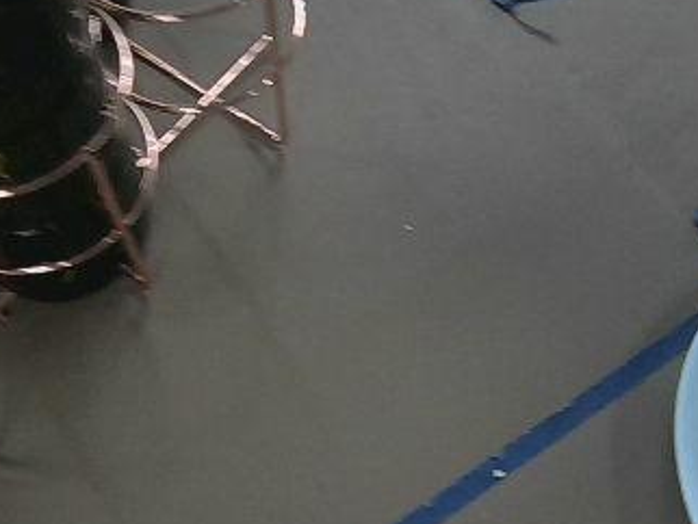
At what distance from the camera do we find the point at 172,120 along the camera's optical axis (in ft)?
1.519

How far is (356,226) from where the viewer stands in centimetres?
44.3

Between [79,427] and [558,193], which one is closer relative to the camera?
[79,427]

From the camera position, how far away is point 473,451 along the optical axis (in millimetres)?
401

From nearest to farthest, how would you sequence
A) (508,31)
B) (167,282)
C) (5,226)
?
(5,226) → (167,282) → (508,31)

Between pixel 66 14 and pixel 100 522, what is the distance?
0.192 meters

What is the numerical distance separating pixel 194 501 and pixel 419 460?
8.9 cm

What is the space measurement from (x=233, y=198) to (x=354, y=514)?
0.486ft

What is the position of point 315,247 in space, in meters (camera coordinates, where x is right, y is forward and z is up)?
(-0.015, 0.438, 0.006)

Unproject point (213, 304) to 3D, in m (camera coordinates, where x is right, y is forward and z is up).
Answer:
(-0.057, 0.426, -0.018)

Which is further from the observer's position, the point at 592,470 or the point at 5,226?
the point at 592,470

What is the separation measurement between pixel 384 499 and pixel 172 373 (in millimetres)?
99

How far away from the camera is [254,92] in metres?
0.469

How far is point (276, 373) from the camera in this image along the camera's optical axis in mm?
413

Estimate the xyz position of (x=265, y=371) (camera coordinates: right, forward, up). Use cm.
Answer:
(-3.4, 41.4, -4.5)

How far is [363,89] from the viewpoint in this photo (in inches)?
18.67

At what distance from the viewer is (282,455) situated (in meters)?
0.399

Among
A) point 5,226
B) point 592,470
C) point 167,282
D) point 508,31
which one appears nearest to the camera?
point 5,226

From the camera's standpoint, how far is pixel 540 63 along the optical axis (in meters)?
0.482

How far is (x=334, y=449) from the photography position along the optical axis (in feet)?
1.314

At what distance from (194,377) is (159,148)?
108mm

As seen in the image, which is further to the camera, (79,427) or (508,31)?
(508,31)

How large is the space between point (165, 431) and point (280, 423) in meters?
0.046
